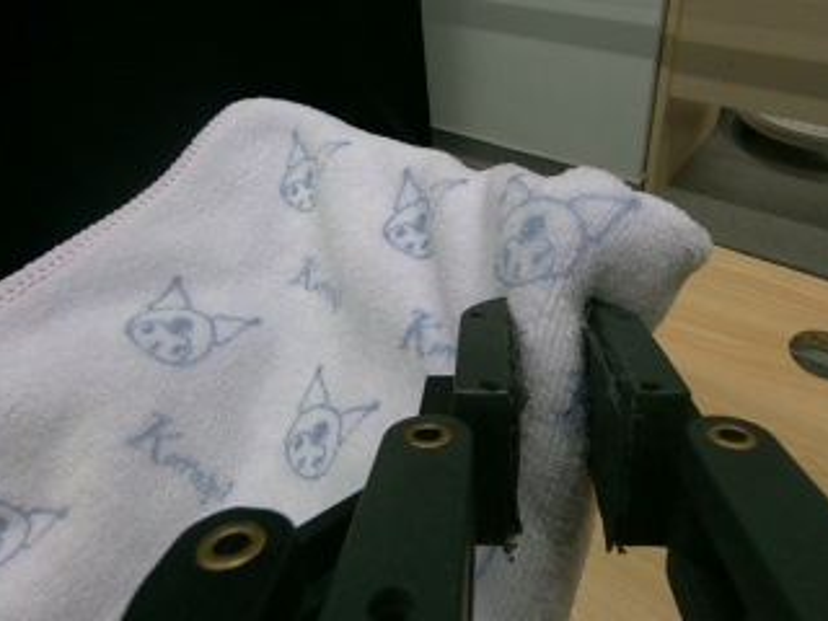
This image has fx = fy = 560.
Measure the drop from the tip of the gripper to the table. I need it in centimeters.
The drop is 21.8 cm.
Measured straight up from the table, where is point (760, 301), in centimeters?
Its height is 0.0 cm.
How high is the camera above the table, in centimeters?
The camera is at 29.8 cm.
